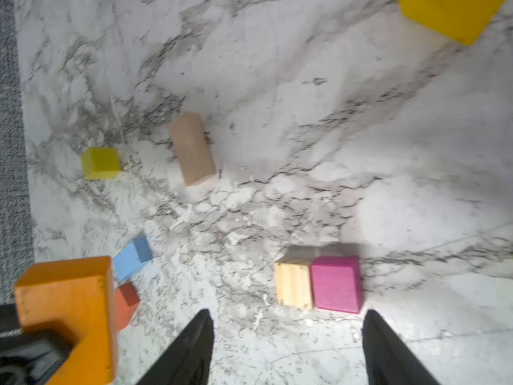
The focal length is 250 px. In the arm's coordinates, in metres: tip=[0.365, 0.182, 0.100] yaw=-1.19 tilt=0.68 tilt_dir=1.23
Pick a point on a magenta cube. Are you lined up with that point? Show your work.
Magenta cube: pixel (335, 283)
Where the gripper would land, going straight down: (344, 265)
Offset right in the picture ≈ -0.006 m
Offset up in the picture ≈ -0.012 m
Picture right, in the arm's axes = (cos(yaw), sin(yaw)) = (cos(-1.19), sin(-1.19)) = (0.372, -0.928)
Picture up, in the arm's axes = (-sin(yaw), cos(yaw)) = (0.928, 0.372)
Move = offset right * picture right + offset up * picture up = -0.006 * (0.372, -0.928) + (-0.012) * (0.928, 0.372) = (-0.013, 0.001) m
New position = tip + move = (0.365, 0.182) + (-0.013, 0.001) = (0.352, 0.183) m
Distance to move = sqrt((-0.013)^2 + 0.001^2) = 0.013 m
Lined up (within 0.02 m)? 0.013 < 0.02, so yes
